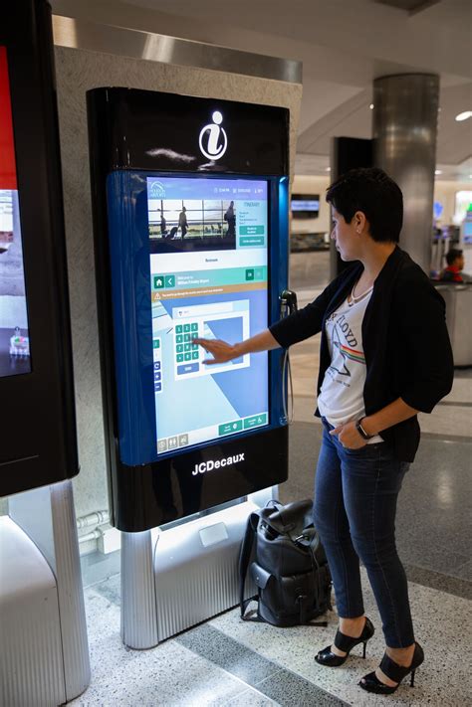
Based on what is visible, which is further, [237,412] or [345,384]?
[237,412]

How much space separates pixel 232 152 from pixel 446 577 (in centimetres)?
203

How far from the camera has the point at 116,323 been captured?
2018mm

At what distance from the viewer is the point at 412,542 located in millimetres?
3209

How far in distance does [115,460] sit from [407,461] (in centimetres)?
94

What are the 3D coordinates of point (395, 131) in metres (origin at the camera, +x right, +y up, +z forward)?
(1.54, 2.14, 6.24)

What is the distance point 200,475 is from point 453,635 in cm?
113

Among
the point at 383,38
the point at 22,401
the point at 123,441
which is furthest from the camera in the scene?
the point at 383,38

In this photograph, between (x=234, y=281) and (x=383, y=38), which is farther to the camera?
(x=383, y=38)

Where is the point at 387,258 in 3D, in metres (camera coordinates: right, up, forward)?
(0.44, 0.28, 1.90)

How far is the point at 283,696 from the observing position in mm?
2104

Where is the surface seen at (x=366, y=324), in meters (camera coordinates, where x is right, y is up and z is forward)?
(0.38, 0.08, 1.86)

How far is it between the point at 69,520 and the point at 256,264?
1112mm

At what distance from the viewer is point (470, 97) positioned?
938 cm

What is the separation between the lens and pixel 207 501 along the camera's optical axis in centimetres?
235

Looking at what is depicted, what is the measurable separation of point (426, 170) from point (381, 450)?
512cm

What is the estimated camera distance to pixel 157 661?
2.28 meters

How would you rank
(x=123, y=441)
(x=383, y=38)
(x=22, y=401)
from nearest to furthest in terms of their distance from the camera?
(x=22, y=401), (x=123, y=441), (x=383, y=38)

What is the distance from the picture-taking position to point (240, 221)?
2322 mm

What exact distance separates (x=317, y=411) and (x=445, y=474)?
2280 millimetres

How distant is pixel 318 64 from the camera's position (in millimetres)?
6133

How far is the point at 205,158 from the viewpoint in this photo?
82.6 inches

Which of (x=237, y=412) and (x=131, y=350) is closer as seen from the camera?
(x=131, y=350)
